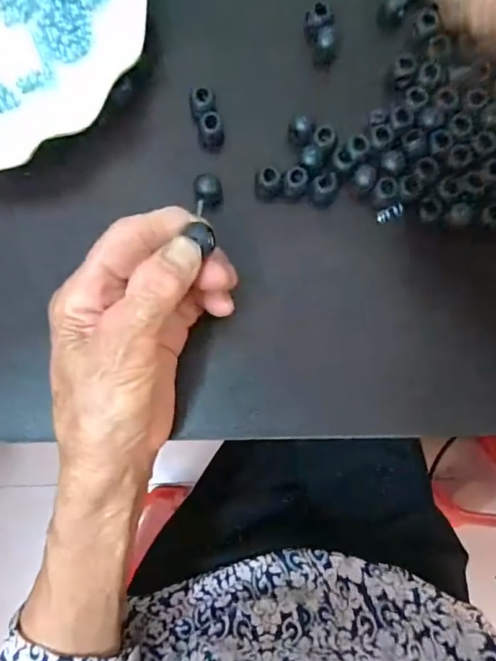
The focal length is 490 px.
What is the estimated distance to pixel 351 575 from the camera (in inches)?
13.11

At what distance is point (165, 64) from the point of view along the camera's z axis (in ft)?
0.991

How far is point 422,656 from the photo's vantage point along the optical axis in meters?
0.270

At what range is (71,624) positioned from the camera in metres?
0.242

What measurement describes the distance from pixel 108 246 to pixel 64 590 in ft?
0.582

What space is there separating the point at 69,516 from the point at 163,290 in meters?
0.121

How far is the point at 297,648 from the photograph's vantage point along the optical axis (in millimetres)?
290

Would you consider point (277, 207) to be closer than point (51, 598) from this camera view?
No

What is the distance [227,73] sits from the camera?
0.311m

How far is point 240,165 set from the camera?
31.0 centimetres

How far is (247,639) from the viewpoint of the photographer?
304 mm

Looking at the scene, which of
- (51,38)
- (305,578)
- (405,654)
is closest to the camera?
(405,654)

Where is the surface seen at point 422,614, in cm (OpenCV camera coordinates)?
(10.9, 17.7, 28.3)

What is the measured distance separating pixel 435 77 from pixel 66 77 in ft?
0.677

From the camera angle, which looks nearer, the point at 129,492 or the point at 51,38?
the point at 129,492

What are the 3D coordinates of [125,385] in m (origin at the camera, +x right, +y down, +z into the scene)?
(-0.053, 0.025, 0.210)

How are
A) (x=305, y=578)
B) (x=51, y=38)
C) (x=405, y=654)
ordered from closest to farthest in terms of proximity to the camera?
1. (x=405, y=654)
2. (x=51, y=38)
3. (x=305, y=578)

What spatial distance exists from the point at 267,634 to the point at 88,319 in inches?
9.63

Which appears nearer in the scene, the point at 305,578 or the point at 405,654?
the point at 405,654

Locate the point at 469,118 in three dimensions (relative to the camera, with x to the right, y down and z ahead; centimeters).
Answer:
(12.2, -11.4, 29.9)

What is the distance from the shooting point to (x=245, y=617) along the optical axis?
1.050ft

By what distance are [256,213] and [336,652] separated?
0.904 feet

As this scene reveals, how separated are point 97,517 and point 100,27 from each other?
267 mm
